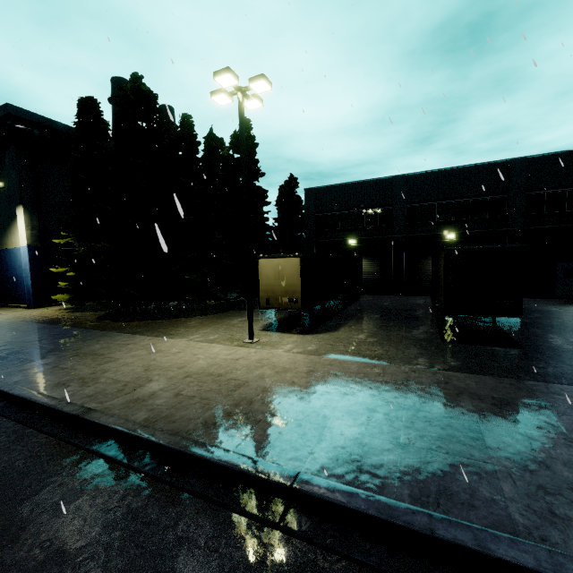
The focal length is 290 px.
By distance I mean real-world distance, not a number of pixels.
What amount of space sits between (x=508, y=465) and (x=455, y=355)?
571cm

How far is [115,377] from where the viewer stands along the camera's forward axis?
8.15 m

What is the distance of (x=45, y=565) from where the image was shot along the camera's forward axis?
3.30 meters

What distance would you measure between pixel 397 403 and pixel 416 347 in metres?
4.88

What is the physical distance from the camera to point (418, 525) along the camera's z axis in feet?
10.9

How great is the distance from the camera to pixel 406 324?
14109 millimetres

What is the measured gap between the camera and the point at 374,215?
2534 centimetres

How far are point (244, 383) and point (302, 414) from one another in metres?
2.10

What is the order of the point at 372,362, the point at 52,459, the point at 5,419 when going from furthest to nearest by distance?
the point at 372,362
the point at 5,419
the point at 52,459

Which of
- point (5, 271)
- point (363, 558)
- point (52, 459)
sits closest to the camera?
point (363, 558)

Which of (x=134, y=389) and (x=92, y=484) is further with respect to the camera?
(x=134, y=389)

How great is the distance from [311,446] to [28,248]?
2911cm

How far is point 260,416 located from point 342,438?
171cm

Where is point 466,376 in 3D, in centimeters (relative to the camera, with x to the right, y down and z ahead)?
(468, 233, 743)

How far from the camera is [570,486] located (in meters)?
3.84

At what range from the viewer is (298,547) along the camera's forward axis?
3.41m

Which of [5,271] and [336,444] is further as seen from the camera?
[5,271]

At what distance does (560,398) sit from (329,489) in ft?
18.9

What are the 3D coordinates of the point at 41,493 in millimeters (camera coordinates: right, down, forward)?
(-3723, 3151, 4355)

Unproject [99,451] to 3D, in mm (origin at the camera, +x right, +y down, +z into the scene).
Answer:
(-3383, 2993, 5191)

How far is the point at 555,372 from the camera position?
7.89 m

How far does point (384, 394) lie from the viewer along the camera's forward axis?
21.7 ft
